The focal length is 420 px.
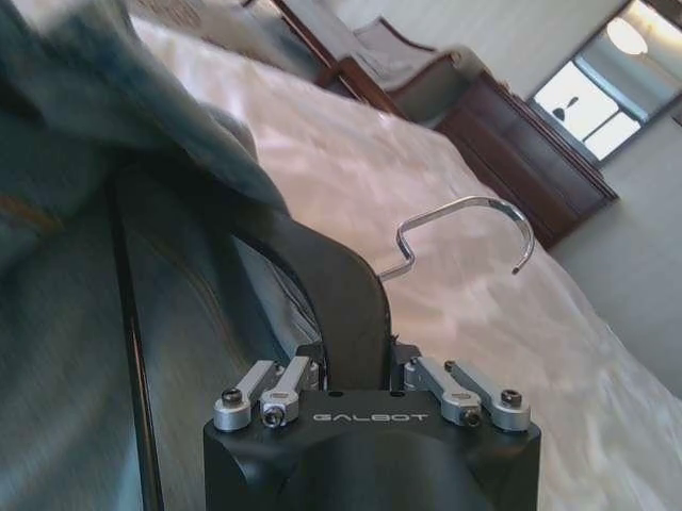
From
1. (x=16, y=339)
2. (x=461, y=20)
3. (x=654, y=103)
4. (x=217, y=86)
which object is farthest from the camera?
(x=461, y=20)

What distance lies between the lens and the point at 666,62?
8.449 feet

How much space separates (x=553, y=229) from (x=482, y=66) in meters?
1.17

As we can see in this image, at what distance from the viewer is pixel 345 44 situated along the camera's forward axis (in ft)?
10.08

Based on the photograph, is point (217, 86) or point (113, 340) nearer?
point (113, 340)

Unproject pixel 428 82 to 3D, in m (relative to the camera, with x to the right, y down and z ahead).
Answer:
(0.625, -1.177, 2.792)

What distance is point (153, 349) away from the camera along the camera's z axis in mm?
247

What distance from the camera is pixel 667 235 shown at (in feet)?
8.89

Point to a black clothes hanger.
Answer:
(341, 289)

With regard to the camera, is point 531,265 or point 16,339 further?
point 531,265

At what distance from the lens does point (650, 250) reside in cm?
277.0

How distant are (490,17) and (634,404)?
10.216 ft

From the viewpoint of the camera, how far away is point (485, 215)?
1057 mm

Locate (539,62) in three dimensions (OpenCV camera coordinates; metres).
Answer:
(1.461, -1.400, 2.963)

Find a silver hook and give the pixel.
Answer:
(470,200)

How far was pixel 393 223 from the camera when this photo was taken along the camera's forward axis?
641 mm

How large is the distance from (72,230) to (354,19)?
4074 mm

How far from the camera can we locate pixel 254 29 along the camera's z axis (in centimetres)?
327.4

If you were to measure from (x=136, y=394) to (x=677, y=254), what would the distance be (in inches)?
133.92
